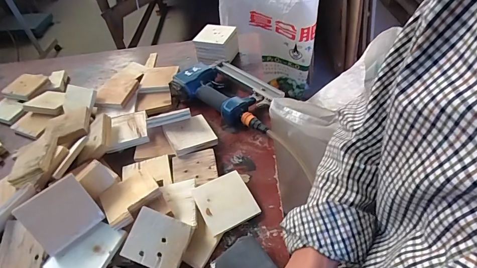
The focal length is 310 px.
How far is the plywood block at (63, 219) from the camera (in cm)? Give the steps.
Opposite edges: (31, 234), (88, 193)
Physical span ≈ 10.7 cm
Apparent span = √((88 - 31)² + (234 - 193)²) = 70 px
Distance = focal length × physical span / apparent span = 310 × 10.7 / 70 = 47.4 cm
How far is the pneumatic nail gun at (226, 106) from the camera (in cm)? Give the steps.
Opposite edges: (172, 78), (268, 129)
Physical span ≈ 25.2 cm
Apparent span = √((268 - 172)² + (129 - 78)²) = 109 px
Distance = focal length × physical span / apparent span = 310 × 25.2 / 109 = 71.7 cm
